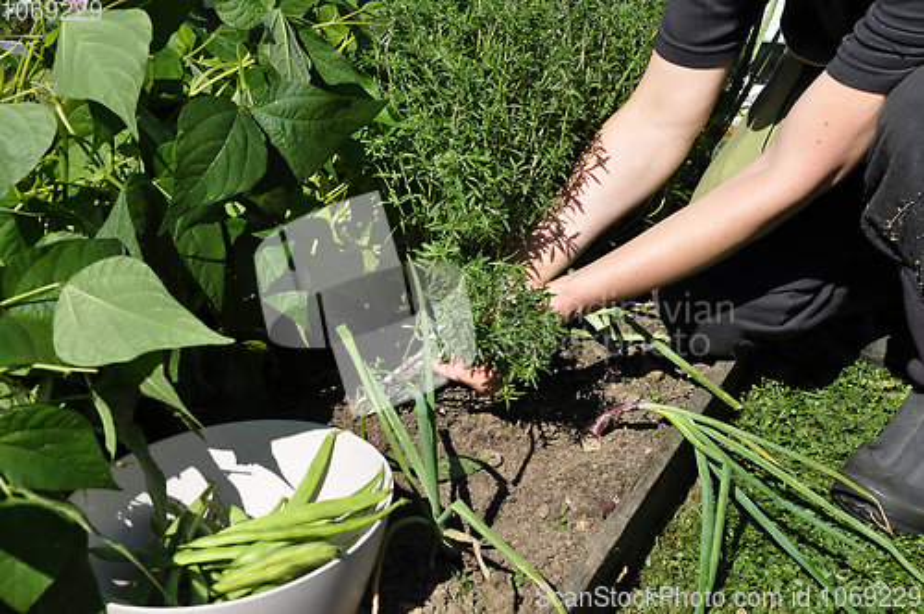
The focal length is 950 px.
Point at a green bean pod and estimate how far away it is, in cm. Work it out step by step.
Location: (291, 531)
Edges: (183, 546), (403, 502)
Size in the image = sqrt((403 - 183)^2 + (546 - 502)^2) = 224 px
Actual size ≈ 16.1 cm
Distance from the camera = focal length * actual size / size in the image = 950 * 16.1 / 224 = 68.3 cm
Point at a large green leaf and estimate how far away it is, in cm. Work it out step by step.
Location: (122, 315)
Edges: (56, 311), (231, 339)
Size in the image = sqrt((231 - 56)^2 + (339 - 311)^2) = 177 px
Actual size ≈ 11.1 cm
Distance from the camera = focal length * actual size / size in the image = 950 * 11.1 / 177 = 59.6 cm
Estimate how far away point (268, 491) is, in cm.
79.5
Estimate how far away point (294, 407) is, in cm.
98.7
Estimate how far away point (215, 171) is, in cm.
66.7
